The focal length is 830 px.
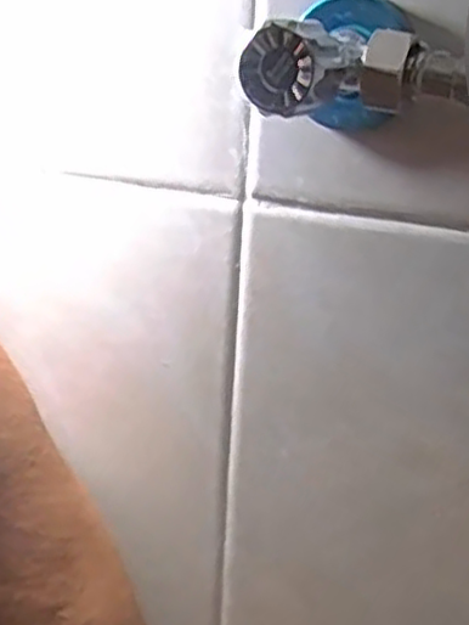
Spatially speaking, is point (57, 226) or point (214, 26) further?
point (57, 226)

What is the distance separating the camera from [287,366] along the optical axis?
0.319 meters

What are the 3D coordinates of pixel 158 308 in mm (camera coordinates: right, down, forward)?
(-31, -2, 341)

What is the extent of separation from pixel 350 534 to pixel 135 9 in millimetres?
224

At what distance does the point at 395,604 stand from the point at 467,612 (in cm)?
2.8

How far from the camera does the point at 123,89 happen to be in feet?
1.099

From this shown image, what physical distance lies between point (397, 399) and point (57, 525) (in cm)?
13.5

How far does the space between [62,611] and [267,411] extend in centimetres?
10.5

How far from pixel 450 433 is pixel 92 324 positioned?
155 millimetres

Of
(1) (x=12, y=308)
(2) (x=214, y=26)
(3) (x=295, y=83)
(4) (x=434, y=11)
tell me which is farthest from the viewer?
(1) (x=12, y=308)

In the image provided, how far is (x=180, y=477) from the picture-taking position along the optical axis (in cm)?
35.6

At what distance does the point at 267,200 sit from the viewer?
0.309m

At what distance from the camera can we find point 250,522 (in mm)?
346

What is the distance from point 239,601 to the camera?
0.356 metres

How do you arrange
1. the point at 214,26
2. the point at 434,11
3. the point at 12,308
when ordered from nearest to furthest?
the point at 434,11 < the point at 214,26 < the point at 12,308

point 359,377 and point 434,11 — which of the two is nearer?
point 434,11

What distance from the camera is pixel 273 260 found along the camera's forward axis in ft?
1.024

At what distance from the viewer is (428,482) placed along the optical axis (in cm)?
30.8

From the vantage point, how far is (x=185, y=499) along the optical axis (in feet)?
1.173

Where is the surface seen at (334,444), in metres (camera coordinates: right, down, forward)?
(0.039, 0.051, 0.320)

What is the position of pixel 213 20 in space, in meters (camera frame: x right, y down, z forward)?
(-0.008, -0.108, 0.305)

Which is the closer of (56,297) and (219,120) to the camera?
(219,120)

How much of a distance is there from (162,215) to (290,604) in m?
0.169
